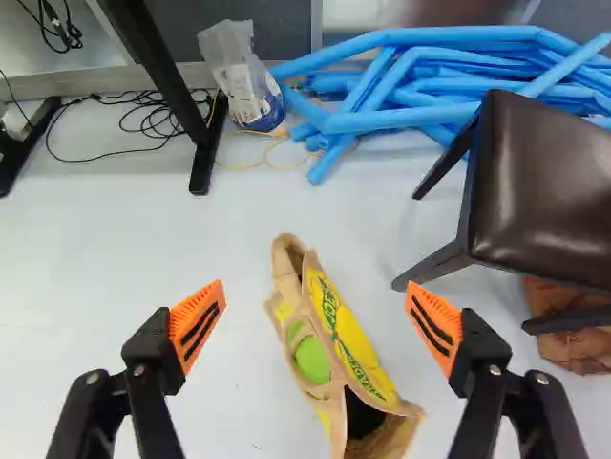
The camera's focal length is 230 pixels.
* **the tan bag at (x=329, y=331) observed depth:** 476 mm.
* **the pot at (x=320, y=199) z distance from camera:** Pot not visible.
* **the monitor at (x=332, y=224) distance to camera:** No monitor visible.
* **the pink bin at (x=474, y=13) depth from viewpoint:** Not in this picture.
* **distance from camera to the spot at (x=281, y=130):** 990 mm.
* **the spot at (x=103, y=21) → the spot at (x=97, y=247) length:** 870 mm.
